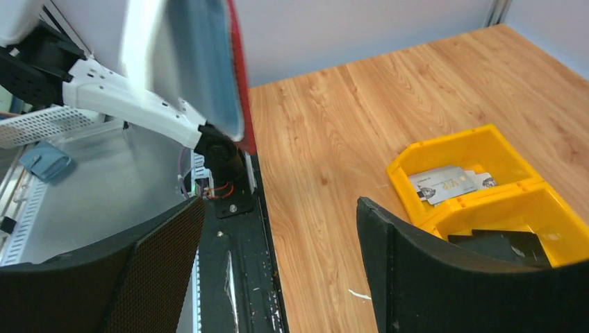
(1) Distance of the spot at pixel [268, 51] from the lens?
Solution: 0.755 m
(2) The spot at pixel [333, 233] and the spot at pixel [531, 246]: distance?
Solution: 0.286 m
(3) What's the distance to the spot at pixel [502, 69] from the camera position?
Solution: 0.675 m
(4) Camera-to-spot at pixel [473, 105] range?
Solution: 0.620 m
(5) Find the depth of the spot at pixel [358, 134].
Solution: 0.622 m
